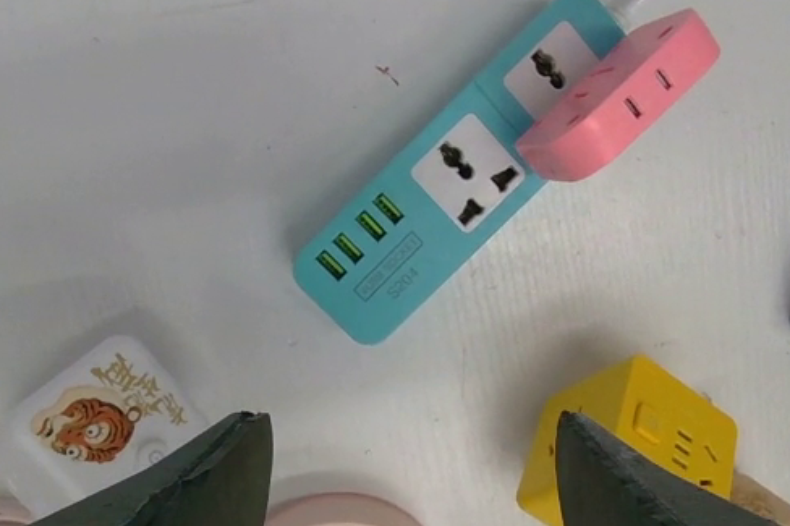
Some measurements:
To reach the light blue power strip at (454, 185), the pink plug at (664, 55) would have to move horizontally in the image, toward the left.
Considering only the image's vertical axis, the way the pink plug lies from the light blue power strip is up.
